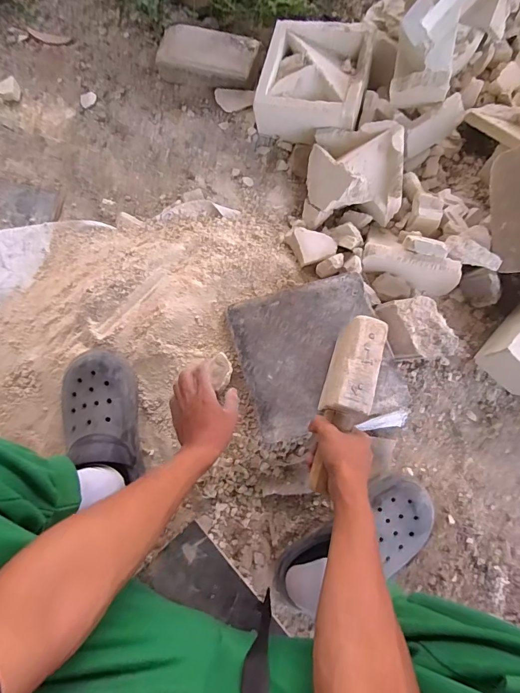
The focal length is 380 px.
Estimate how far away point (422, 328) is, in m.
0.627
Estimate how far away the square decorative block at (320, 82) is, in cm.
77.3
